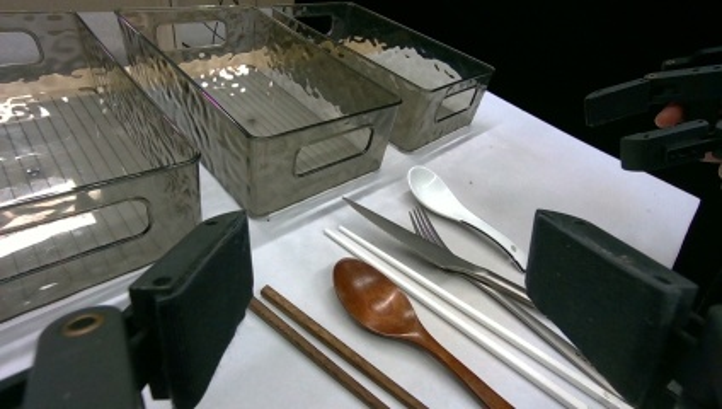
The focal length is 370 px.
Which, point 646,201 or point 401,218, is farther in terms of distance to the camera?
point 646,201

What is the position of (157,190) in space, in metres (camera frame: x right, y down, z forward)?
(-0.116, -0.009, 0.210)

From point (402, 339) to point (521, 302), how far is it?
0.106 metres

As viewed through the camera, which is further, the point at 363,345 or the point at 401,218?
the point at 401,218

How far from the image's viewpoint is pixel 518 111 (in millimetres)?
567

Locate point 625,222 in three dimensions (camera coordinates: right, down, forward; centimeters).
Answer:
(28.9, 1.9, 40.0)

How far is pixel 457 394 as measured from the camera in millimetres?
221

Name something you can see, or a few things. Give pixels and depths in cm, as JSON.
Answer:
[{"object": "wooden spoon", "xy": [387, 311], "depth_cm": 23.7}]

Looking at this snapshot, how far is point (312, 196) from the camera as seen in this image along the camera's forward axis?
12.84 inches

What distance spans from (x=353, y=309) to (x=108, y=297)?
149 millimetres

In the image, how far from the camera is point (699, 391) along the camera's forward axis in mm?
58

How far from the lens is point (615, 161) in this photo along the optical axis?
511 millimetres

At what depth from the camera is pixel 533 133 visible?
0.519m

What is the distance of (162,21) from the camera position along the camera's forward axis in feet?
1.286

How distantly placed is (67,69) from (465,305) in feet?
1.383

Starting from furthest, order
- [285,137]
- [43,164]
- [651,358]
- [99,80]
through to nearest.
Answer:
[99,80] → [43,164] → [285,137] → [651,358]

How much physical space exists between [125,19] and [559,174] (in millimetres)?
497

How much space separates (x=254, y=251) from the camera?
0.889ft
